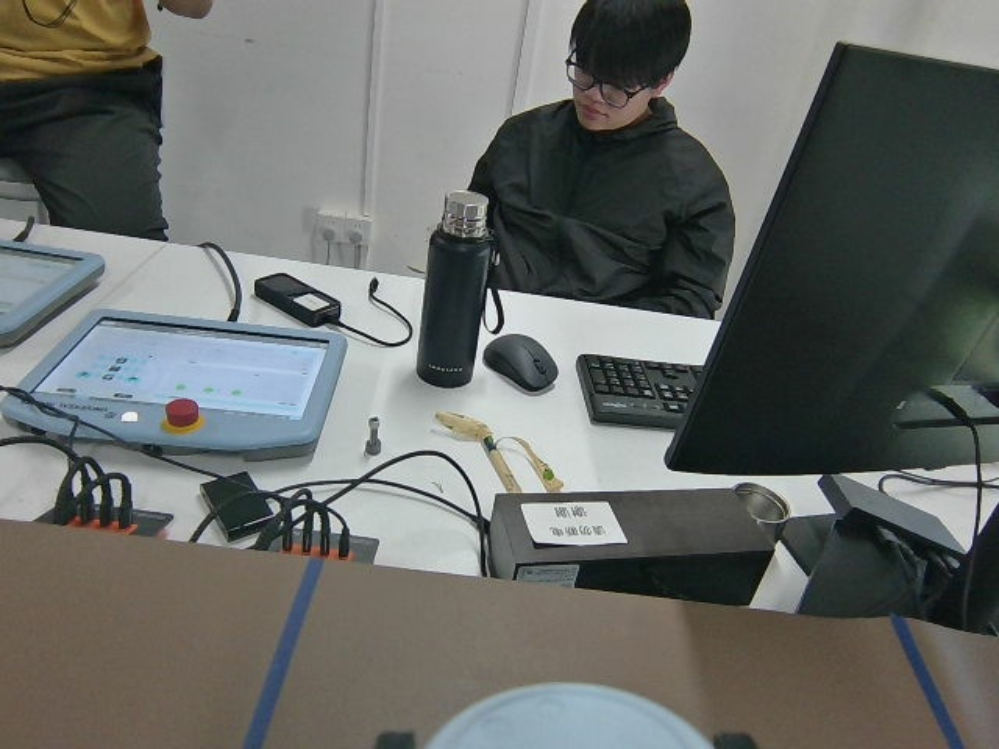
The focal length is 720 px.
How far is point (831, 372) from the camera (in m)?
0.526
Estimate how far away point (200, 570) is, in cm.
45.3
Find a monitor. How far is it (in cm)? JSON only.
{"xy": [862, 312], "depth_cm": 49.6}
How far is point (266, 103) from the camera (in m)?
2.131
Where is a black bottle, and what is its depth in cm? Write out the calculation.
Pixel: (459, 256)
Edge pixels: (446, 385), (466, 193)
Apparent span = sqrt((466 - 446)^2 + (385 - 193)^2) = 193 px
Actual span: about 22.7 cm
Depth = focal length * actual span / apparent span = 720 * 22.7 / 193 = 84.7 cm
